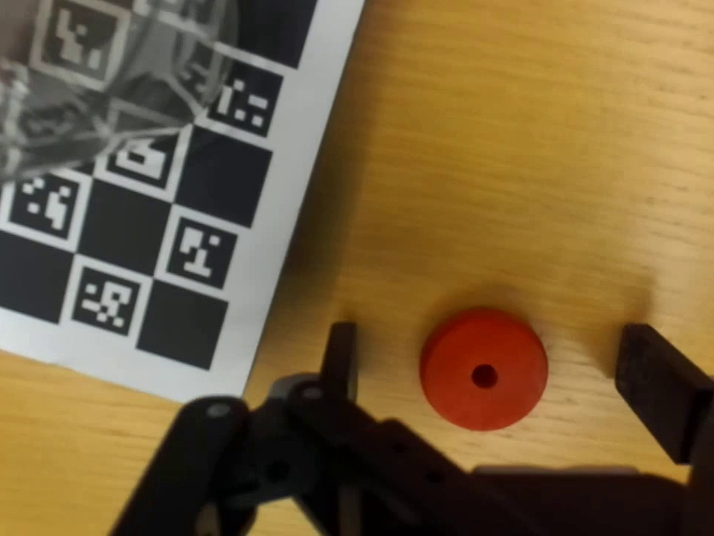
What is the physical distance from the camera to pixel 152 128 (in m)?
0.135

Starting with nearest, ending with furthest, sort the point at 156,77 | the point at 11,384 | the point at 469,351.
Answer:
the point at 156,77, the point at 469,351, the point at 11,384

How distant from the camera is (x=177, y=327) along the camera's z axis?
0.475 feet

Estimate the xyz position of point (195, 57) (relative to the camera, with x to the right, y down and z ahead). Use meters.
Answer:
(-0.038, -0.049, 0.131)

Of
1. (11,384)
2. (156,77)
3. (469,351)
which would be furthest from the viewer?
(11,384)

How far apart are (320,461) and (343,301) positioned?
0.201ft

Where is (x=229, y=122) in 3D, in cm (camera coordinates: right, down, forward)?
(-3.1, -3.5, 13.4)

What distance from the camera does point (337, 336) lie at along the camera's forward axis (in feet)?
0.479

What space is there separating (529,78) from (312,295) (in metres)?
0.085

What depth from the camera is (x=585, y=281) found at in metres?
0.155

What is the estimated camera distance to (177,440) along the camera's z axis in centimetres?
10.3

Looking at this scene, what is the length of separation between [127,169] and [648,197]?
13.8 centimetres

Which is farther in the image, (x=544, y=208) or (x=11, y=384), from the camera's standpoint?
(x=11, y=384)

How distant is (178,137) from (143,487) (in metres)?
0.081

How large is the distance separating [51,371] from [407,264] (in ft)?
0.381

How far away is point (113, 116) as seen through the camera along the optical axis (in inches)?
5.31

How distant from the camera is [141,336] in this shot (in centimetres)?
14.6

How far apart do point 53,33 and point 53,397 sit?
109mm

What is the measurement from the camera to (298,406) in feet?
0.373

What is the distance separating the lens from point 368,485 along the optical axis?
0.292 feet

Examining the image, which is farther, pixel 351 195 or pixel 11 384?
pixel 11 384

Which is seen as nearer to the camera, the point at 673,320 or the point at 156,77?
the point at 156,77

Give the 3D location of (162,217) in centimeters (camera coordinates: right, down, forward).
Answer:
(-4.8, -1.3, 13.9)
